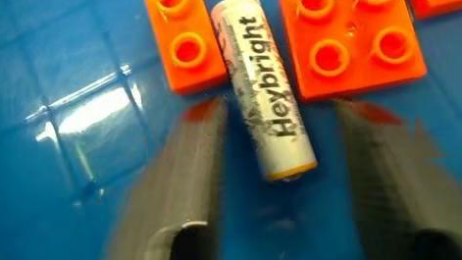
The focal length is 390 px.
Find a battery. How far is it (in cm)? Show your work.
Location: (267, 101)
Opposite edges: (236, 96), (287, 79)
Apparent size = √((287 − 236)² + (96 − 79)²) = 54 px
Physical size ≈ 1.4 cm
Distance = focal length × physical size / apparent size = 390 × 1.4 / 54 = 10.1 cm
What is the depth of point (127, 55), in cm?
12.1
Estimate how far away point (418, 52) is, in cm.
9.9
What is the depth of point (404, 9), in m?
0.102
